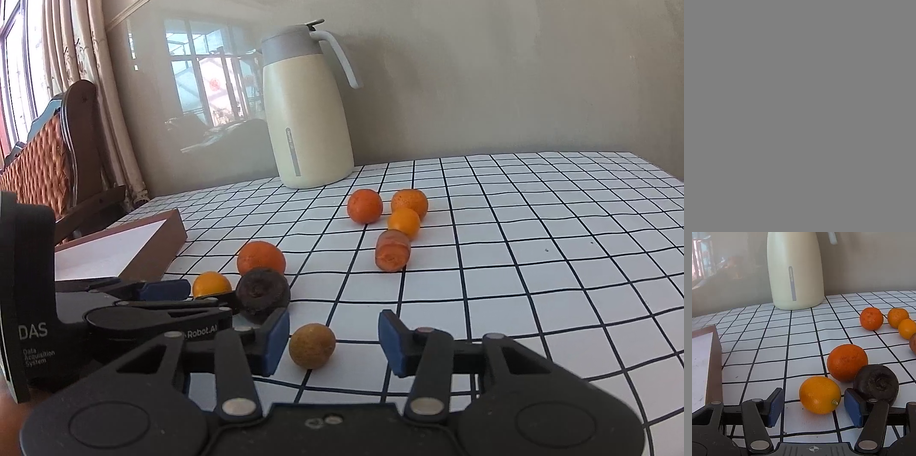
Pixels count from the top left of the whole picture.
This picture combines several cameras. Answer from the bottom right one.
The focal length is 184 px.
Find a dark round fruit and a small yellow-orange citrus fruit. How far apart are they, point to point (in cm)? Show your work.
Dark round fruit: pixel (877, 385), depth ≈ 14.7 cm
Small yellow-orange citrus fruit: pixel (820, 395), depth ≈ 13.4 cm
Difference in the image plane ≈ 4.9 cm
Depth difference = 14.7 - 13.4 = 1.3 cm
Total distance = √(difference in the image plane² + depth difference²) = √(4.9² + 1.3²) = 5.1 cm
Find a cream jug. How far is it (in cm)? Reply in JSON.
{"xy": [796, 259], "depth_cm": 36.5}
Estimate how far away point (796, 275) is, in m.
0.378
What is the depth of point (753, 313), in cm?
44.1
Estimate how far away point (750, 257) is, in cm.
47.4
